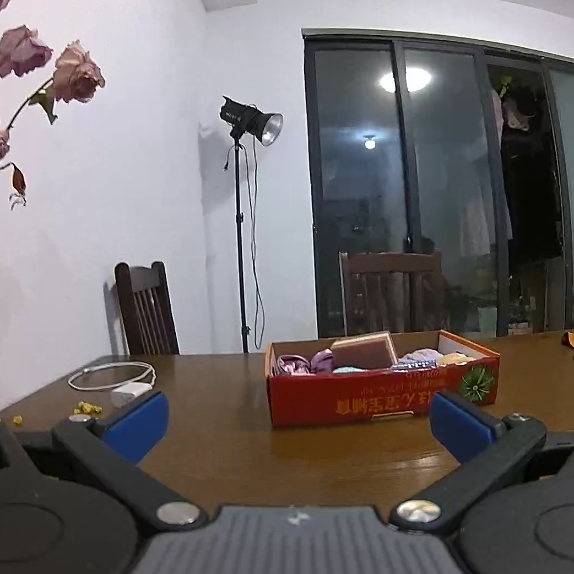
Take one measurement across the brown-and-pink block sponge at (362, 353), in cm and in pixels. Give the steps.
Physical span: about 10.7 cm
Edge pixels: (331, 359), (394, 348)
Span in the image = sqrt((394 - 331)^2 + (359 - 348)^2) = 64 px
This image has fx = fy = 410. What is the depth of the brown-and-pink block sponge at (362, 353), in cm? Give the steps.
Distance = focal length * physical span / span in the image = 410 * 10.7 / 64 = 68.5 cm
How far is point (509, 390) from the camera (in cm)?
58.3
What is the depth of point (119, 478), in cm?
6.8
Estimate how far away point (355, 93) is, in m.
2.306
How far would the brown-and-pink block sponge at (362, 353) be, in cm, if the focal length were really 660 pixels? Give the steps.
Distance = focal length * physical span / span in the image = 660 * 10.7 / 64 = 110.3 cm
